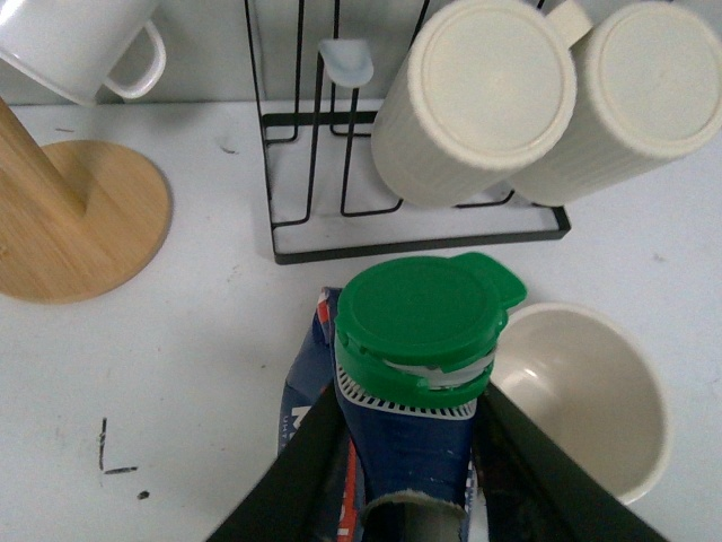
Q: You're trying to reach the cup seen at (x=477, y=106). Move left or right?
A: right
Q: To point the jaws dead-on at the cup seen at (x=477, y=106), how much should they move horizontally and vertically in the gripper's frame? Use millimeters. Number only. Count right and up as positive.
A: (39, 38)
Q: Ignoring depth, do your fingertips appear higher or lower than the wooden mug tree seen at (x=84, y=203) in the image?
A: lower
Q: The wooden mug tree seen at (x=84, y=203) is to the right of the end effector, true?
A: no
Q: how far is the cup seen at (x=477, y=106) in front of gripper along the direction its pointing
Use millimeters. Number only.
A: 118
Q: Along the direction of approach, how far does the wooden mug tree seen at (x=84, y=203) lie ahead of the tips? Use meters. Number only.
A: 0.202
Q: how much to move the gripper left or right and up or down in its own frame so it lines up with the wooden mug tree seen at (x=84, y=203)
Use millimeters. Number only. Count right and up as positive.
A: (-191, -35)
